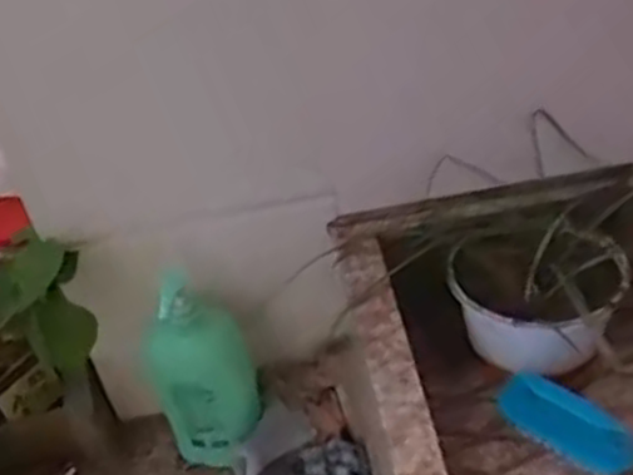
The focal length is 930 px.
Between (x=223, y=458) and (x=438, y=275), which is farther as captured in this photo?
(x=223, y=458)

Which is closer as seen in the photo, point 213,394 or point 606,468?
point 606,468

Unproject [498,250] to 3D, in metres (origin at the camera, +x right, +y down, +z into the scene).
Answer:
(0.163, 0.012, 0.840)

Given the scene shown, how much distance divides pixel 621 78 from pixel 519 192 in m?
0.420

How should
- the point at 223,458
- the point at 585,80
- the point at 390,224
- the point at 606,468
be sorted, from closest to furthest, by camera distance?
the point at 606,468, the point at 390,224, the point at 223,458, the point at 585,80

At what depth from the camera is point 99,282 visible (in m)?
1.070

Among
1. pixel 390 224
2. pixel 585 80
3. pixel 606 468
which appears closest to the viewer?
pixel 606 468

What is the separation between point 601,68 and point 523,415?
0.620 meters

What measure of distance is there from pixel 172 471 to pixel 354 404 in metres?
0.216

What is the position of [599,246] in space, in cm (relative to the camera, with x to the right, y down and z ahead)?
(26.2, 0.8, 86.7)

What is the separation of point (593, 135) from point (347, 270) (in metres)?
0.677

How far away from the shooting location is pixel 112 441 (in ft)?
3.240

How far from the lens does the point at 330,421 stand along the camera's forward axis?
962 millimetres

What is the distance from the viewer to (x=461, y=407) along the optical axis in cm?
83.7

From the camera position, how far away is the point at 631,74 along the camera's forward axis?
1.220m

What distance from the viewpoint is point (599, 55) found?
4.067 feet

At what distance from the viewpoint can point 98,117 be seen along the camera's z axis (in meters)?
1.016

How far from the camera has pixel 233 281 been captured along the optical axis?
0.980 m

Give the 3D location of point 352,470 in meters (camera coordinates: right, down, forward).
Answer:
(0.037, 0.237, 0.934)

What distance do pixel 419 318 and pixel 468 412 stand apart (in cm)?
11.3

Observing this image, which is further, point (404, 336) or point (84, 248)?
point (84, 248)

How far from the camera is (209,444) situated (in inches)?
38.03

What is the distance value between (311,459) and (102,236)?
0.354m
